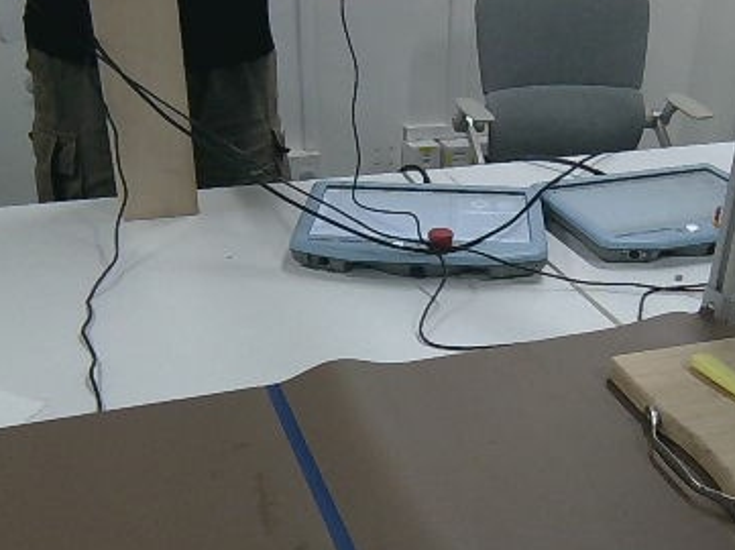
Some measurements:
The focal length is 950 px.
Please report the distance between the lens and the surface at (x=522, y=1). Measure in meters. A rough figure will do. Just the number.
2.25
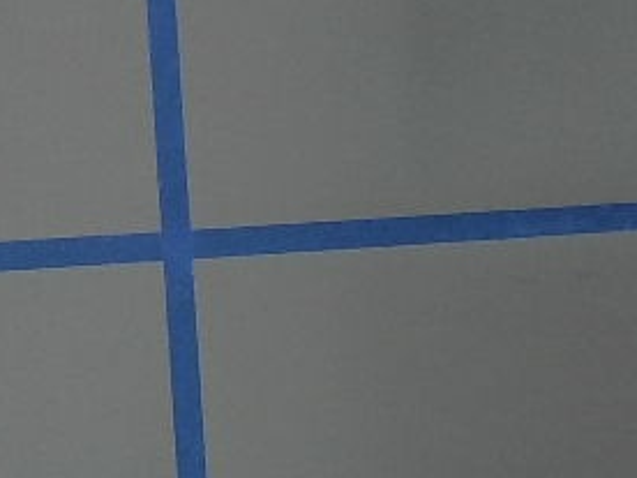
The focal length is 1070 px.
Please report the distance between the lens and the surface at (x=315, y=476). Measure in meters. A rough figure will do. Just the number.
0.37
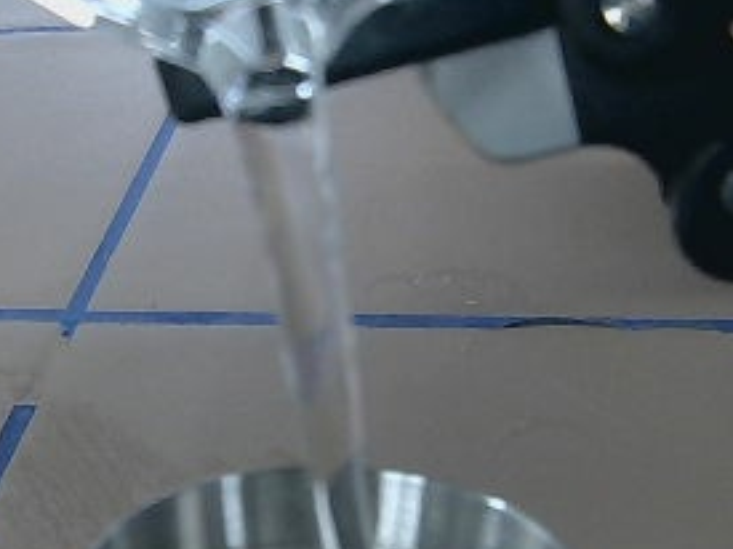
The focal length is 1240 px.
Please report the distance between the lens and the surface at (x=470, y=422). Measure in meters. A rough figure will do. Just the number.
0.51
